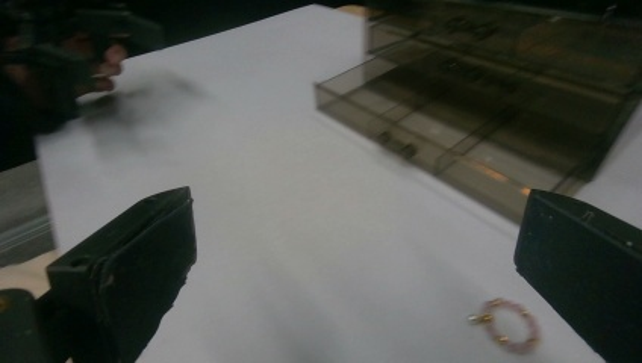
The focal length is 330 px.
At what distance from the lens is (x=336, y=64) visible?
42.8 cm

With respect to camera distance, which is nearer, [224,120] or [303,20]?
[224,120]

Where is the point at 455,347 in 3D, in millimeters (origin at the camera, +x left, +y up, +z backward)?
(-67, -83, -163)

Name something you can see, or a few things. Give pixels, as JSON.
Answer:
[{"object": "bracelet", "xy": [506, 322]}]

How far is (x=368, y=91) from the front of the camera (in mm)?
355

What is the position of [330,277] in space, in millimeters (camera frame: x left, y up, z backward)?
(-6, -58, -199)

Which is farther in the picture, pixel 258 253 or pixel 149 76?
pixel 149 76

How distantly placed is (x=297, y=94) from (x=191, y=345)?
0.278 metres

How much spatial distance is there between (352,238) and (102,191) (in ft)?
0.710

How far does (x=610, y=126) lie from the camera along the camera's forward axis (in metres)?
0.207

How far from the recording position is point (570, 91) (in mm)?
217

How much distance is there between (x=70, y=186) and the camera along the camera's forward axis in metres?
0.286

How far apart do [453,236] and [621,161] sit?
0.515 ft

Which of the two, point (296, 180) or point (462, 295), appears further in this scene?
point (296, 180)

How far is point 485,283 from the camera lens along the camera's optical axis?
18.7 centimetres

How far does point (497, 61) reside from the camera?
24.6cm

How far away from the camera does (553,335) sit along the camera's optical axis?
0.537 ft

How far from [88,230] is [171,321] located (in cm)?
11.3
